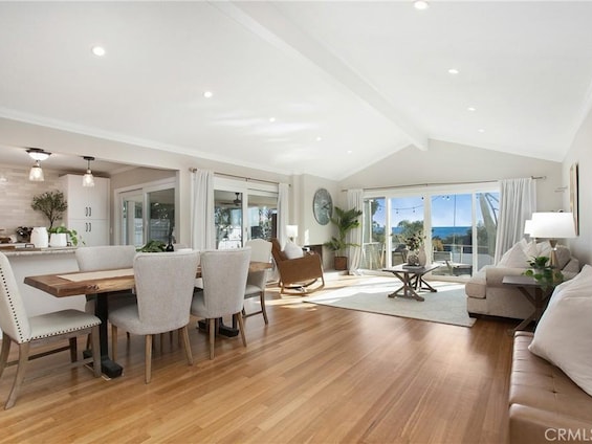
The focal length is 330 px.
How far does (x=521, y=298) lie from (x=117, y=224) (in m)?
7.10

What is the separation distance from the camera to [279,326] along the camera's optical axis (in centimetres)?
404

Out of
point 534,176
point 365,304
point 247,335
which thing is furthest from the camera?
point 534,176

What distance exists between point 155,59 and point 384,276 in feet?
21.8

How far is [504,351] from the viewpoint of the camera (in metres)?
3.24

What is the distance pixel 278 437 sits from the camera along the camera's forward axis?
189 centimetres

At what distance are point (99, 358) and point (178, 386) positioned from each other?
28.6 inches

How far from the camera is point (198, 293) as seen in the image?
3.57 metres

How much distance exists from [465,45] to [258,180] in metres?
4.53

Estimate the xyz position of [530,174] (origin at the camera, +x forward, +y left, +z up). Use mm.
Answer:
(6612, -4518, 919)

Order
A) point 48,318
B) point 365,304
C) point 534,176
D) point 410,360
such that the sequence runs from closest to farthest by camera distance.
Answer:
point 48,318
point 410,360
point 365,304
point 534,176

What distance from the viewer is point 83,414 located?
2.09 m

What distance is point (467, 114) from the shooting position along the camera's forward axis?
523 cm

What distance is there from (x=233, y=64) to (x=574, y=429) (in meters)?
3.82

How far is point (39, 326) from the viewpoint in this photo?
237cm

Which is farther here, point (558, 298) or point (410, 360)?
point (410, 360)

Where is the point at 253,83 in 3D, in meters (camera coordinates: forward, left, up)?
(4.08, 0.53, 1.70)

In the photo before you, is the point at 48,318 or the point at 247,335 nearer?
the point at 48,318

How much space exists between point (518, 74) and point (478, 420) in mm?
3168

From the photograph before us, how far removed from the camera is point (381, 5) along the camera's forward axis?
2.67 meters

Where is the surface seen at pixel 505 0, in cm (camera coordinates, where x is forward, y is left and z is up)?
(232, -142, 150)

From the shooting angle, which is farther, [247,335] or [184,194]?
[184,194]

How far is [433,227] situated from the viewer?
7.74m
